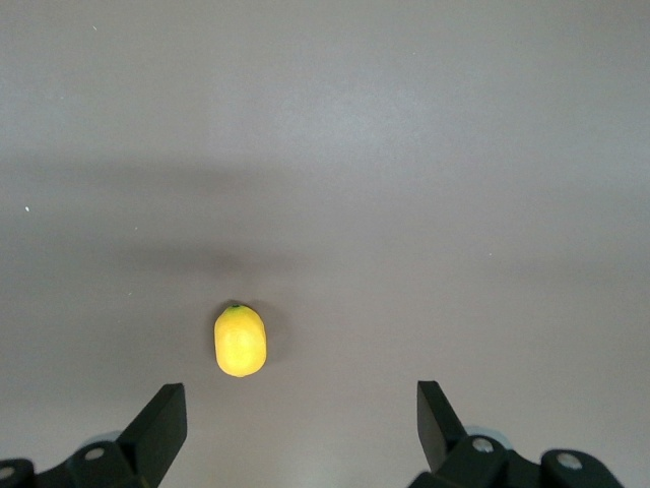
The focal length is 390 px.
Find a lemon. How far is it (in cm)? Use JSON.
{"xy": [240, 336], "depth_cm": 45.3}
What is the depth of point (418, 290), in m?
0.517
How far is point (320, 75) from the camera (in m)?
0.440
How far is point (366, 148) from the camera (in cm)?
46.6
